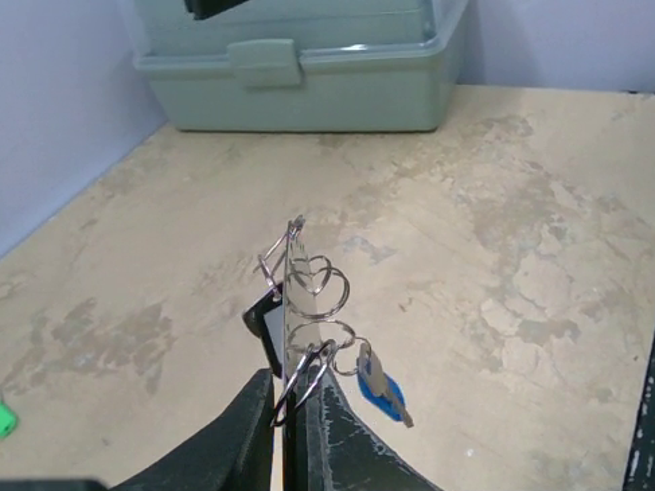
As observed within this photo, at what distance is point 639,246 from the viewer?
0.51m

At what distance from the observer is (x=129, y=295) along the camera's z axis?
605mm

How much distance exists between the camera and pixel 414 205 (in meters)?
0.62

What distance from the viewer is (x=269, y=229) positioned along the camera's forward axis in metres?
0.64

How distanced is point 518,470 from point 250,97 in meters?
0.56

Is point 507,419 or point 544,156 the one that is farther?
point 544,156

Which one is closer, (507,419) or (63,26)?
(507,419)

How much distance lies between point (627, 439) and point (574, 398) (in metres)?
0.04

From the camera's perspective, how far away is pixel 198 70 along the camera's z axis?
29.83 inches

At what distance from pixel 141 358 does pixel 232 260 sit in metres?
0.14

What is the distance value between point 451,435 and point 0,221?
62.5 cm

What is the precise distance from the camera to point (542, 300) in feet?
1.60

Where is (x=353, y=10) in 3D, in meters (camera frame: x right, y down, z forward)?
(0.028, -0.259, 0.652)

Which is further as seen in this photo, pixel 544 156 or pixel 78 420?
pixel 544 156

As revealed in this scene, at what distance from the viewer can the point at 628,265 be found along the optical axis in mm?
500

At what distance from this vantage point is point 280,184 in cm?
70.9

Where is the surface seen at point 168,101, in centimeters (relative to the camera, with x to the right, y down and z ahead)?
(-22.3, -20.1, 82.3)

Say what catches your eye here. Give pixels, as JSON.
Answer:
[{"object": "keyring", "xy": [295, 262]}]
